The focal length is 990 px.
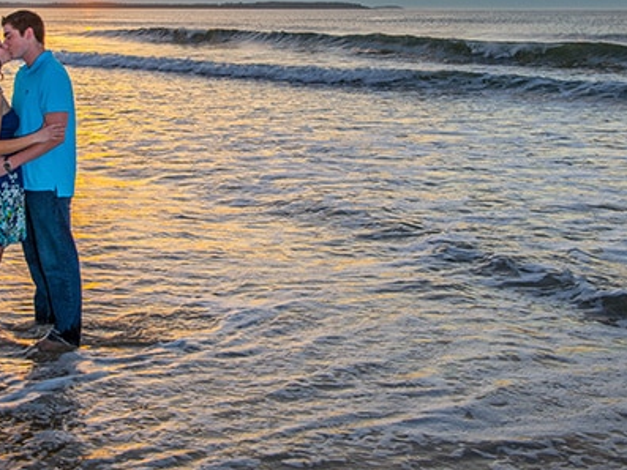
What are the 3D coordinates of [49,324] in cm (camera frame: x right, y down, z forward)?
(-160, 54, 595)

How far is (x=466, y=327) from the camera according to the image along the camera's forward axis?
6239 mm

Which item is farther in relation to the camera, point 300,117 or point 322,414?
point 300,117

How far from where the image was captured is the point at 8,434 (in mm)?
4458

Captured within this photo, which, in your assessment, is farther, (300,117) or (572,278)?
(300,117)

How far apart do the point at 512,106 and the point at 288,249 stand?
547 inches

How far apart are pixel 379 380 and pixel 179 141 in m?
9.85

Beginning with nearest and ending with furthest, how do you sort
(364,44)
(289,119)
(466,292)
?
(466,292)
(289,119)
(364,44)

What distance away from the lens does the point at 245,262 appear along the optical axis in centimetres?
765

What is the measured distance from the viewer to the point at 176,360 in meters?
5.47

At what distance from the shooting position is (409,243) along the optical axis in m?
8.33

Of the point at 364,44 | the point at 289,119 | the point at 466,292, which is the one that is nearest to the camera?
the point at 466,292

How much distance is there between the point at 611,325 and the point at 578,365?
2.75ft

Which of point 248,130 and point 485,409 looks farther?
point 248,130

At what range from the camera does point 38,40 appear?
529cm

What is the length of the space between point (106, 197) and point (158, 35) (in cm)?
4666

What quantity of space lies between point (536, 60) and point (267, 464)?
3219cm

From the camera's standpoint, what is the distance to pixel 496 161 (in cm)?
1282

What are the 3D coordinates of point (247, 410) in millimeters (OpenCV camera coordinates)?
(-323, 849, 4845)

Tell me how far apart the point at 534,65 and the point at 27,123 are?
2981cm

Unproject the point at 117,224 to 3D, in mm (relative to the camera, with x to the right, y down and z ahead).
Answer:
(-1767, -92, 8872)

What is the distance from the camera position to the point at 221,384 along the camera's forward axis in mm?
5167

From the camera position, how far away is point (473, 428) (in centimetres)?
476
